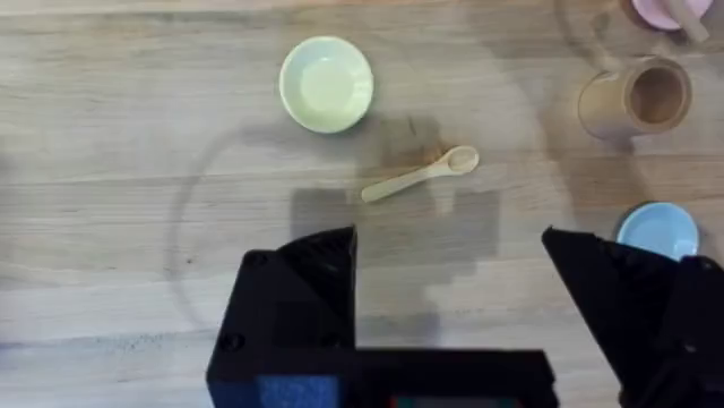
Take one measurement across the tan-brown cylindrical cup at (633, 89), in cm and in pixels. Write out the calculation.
True size ≈ 5.4 cm
Opposite edges: (630, 65), (640, 134)
Apparent size = √((640 - 630)² + (134 - 65)²) = 70 px
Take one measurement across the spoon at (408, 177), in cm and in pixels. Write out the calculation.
True size ≈ 11.3 cm
Opposite edges: (361, 193), (479, 154)
Apparent size = √((479 - 361)² + (193 - 154)²) = 124 px
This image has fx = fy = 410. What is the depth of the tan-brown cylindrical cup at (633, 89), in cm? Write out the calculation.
Depth = focal length × true size / apparent size = 410 × 5.4 / 70 = 31.6 cm
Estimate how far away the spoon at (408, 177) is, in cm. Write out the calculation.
Depth = focal length × true size / apparent size = 410 × 11.3 / 124 = 37.4 cm
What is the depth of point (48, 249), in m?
0.362
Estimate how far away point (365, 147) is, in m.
0.371
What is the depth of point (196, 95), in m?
0.357
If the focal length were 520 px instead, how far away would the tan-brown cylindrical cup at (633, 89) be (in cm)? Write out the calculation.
Depth = focal length × true size / apparent size = 520 × 5.4 / 70 = 40.1 cm
